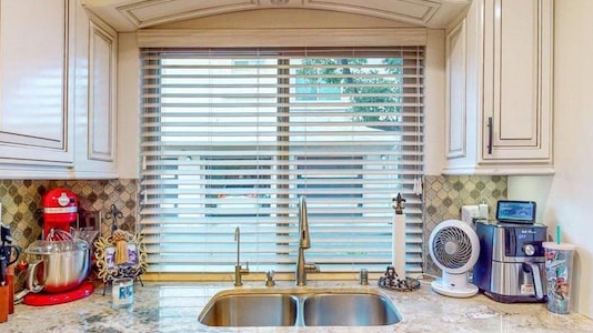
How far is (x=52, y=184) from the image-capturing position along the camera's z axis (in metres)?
1.75

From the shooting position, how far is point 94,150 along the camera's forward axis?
158 centimetres

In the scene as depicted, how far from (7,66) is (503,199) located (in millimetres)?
2106

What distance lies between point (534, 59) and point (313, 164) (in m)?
1.02

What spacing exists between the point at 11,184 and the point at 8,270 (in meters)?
0.38

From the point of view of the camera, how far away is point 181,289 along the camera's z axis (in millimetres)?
1684

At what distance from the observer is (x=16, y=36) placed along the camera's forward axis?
1106 millimetres

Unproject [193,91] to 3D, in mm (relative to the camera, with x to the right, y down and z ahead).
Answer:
(-528, -384, 1874)

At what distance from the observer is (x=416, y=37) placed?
1.86m

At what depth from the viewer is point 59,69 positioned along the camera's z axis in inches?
51.9

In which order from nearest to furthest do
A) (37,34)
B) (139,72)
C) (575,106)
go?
(37,34) → (575,106) → (139,72)

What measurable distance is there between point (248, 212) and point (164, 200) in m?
0.43

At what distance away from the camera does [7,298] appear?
125cm

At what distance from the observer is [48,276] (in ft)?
4.69

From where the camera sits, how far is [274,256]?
1.87 meters

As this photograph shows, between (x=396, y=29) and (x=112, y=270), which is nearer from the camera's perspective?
(x=112, y=270)

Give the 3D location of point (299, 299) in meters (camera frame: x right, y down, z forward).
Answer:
(0.01, 0.59, 1.65)

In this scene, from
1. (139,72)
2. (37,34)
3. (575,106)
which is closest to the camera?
(37,34)

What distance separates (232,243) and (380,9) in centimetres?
133

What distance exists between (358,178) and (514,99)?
0.75 m

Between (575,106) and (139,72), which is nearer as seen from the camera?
(575,106)

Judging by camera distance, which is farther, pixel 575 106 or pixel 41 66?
pixel 575 106

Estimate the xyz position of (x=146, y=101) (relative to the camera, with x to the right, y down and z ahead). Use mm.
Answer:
(-774, -334, 1869)
